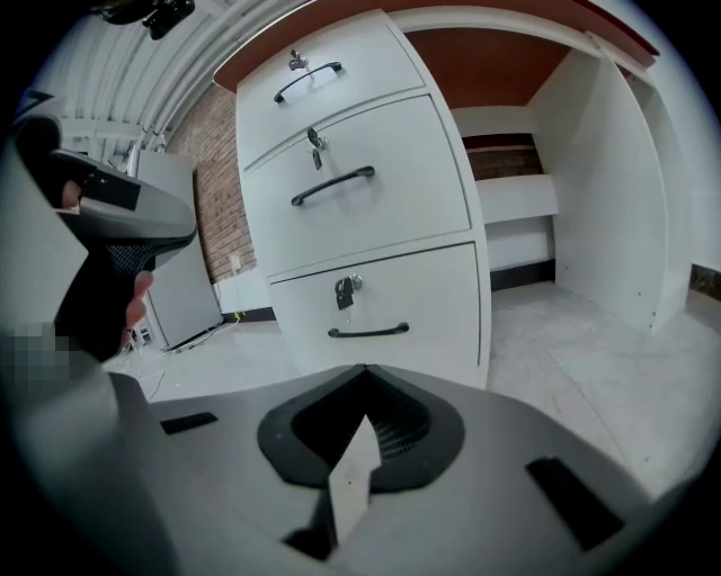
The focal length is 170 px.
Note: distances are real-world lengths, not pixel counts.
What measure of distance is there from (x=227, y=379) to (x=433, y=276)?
0.69 metres

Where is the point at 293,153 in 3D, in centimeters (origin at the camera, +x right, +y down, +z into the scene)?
(-10.0, -18.1, 19.3)

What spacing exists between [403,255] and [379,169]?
106 mm

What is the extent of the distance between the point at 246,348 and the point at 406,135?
91.5 cm

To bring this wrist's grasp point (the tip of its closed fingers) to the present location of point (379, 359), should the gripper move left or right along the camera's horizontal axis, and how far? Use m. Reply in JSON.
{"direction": "right", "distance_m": 0.027}

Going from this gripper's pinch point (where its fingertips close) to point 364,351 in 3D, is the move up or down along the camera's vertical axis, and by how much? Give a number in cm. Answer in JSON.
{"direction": "down", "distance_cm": 4.8}

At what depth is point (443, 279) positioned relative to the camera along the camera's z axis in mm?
190

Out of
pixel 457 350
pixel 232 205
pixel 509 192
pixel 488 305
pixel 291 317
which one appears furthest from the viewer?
pixel 232 205

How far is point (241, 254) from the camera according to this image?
3.318 feet

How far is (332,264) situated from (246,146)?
0.26 meters

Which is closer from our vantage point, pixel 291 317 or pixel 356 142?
pixel 356 142

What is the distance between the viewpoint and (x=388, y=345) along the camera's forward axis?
232 millimetres

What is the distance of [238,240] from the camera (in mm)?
992

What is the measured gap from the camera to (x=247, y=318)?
1063mm

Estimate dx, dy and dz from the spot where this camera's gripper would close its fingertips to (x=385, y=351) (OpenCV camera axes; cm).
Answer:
(3.6, 4.4, 12.9)

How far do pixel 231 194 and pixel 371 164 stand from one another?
1.28m

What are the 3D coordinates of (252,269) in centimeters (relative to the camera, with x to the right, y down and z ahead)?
(-73.8, -9.5, 100.3)

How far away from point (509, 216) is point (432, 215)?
0.56 m

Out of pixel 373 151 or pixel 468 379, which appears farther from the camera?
pixel 468 379

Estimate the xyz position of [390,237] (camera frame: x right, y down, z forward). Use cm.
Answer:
(2.9, -5.4, 19.4)

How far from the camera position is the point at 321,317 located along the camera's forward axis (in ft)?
0.81

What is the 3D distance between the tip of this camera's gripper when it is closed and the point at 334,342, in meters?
0.16

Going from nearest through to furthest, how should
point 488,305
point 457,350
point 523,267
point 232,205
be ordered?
1. point 488,305
2. point 457,350
3. point 523,267
4. point 232,205

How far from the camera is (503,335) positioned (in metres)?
0.39

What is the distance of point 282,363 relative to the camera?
0.52m

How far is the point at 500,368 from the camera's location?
297 millimetres
